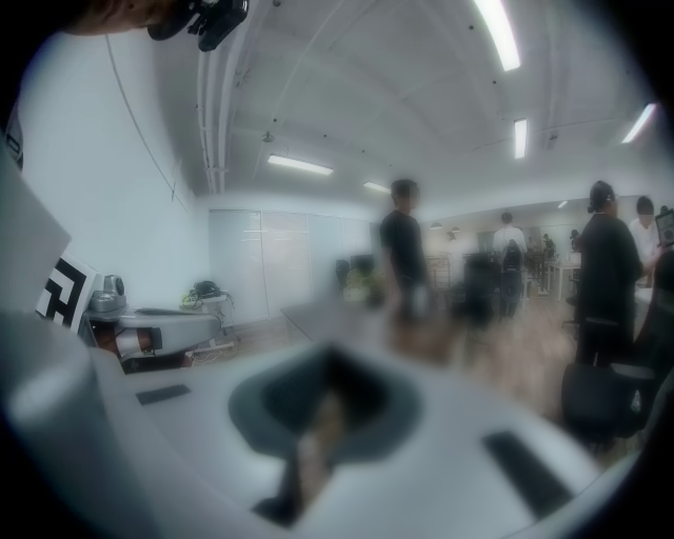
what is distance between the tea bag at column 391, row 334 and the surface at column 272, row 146 I'd say 3.77 metres.
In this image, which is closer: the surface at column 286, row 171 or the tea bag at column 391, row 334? The tea bag at column 391, row 334 is nearer the lens.
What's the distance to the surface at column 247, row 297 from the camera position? Around 3.03 metres.
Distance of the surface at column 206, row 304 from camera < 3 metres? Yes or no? Yes.
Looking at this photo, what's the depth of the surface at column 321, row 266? 4.06 metres or so.
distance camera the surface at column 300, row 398 The surface at column 300, row 398 sits about 0.07 metres away.
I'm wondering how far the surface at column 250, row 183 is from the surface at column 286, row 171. Somewhere around 0.88 metres.
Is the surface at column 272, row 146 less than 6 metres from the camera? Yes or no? Yes.
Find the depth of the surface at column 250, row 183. Approximately 3.07 metres.
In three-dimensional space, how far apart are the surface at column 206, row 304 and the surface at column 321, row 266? Estimated: 2.72 metres.
